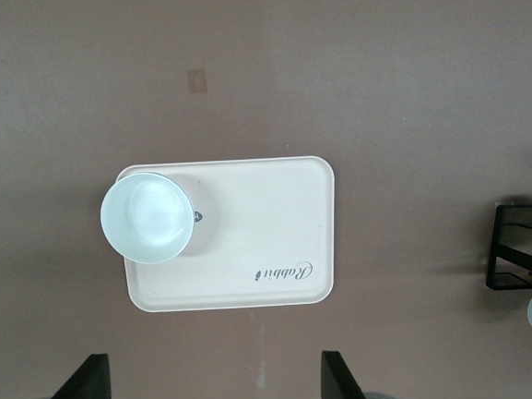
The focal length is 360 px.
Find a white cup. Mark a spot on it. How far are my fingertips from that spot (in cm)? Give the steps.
Where the fingertips would meet: pixel (217, 359), depth ≈ 16.4 cm
White cup: pixel (147, 212), depth ≈ 49.5 cm
Forward = object depth - fingertip depth = 49.5 - 16.4 = 33.1 cm
Right of the fingertips ≈ -11.7 cm
Down from the fingertips ≈ -7.7 cm
Total distance = √(forward² + right² + down²) = √(33.1² + (-11.7)² + (-7.7)²) = 35.9 cm
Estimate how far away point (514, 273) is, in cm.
54.5
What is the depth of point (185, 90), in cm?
47.7
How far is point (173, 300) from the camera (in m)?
0.543
